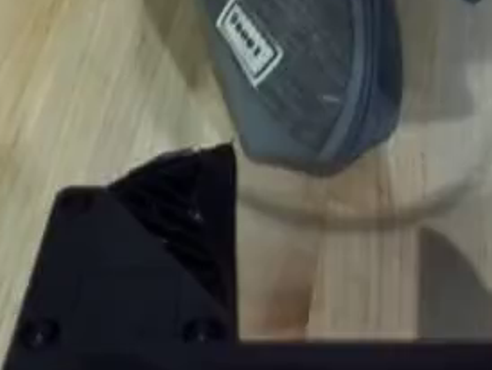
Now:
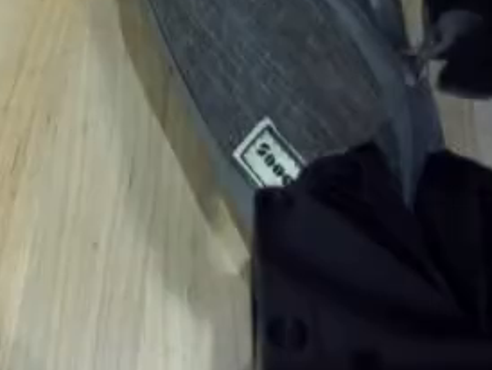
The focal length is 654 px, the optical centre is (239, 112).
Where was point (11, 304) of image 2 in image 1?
[32, 110]
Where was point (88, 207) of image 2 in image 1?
[106, 52]
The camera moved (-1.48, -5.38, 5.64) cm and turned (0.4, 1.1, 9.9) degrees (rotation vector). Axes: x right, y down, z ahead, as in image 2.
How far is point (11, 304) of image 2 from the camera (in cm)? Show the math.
In image 1: (32, 110)
Lens distortion: small
Without the rotation = (32, 110) rotated by (-0.4, -1.1, -9.9) degrees = (21, 151)
Disparity in y = 151 - 304 = -153 px
Pixels from centre = 151 - 112 = 39 px
Depth = (focal length × move down - pixels from centre × move ahead) / disparity = (654 × (-5.38) - 39 × 5.64) / (-153) = (-3518.52 - 219.96) / (-153) = -3738.48 / (-153) = 24.4 cm
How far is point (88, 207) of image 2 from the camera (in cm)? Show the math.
In image 1: (106, 52)
Lens distortion: small
Without the rotation = (106, 52) rotated by (-0.4, -1.1, -9.9) degrees = (85, 81)
Disparity in y = 81 - 207 = -126 px
Pixels from centre = 81 - 112 = -31 px
Depth = (focal length × move down - pixels from centre × move ahead) / disparity = (654 × (-5.38) - (-31) × 5.64) / (-126) = (-3518.52 - (-174.84)) / (-126) = -3343.68 / (-126) = 26.5 cm
